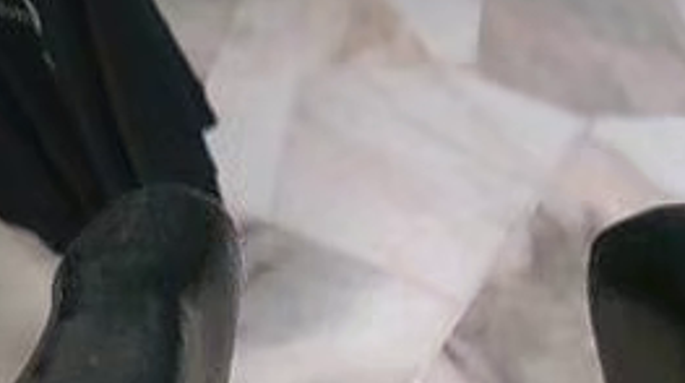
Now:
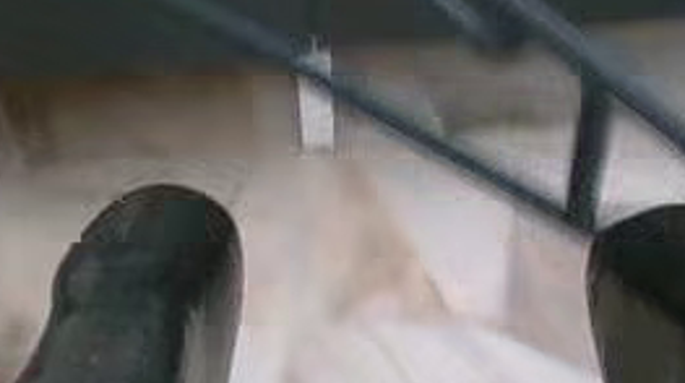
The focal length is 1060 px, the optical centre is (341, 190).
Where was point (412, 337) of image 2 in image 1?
[400, 78]
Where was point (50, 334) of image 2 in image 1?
on the gripper
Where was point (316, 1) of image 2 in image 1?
out of view
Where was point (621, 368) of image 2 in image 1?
on the gripper
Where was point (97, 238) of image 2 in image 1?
on the gripper
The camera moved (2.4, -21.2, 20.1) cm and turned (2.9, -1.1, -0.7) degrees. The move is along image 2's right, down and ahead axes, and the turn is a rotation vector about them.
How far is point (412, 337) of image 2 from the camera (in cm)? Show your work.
In image 1: (400, 78)
Lens distortion: small
With the camera's turn undone = (400, 78) rotated by (-2.9, 1.1, 0.7) degrees = (421, 133)
Disparity in y = 133 - 337 = -204 px
Pixels from centre = 133 - 190 = -57 px
Depth = (focal length × move down - pixels from centre × move ahead) / disparity = (1060 × (-21.2) - (-57) × 20.1) / (-204) = (-22472 - (-1145.7)) / (-204) = -21326.3 / (-204) = 104.5 cm
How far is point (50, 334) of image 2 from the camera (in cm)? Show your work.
In image 1: it moves with the camera, so can't triangulate
Depth ≈ 7.7 cm
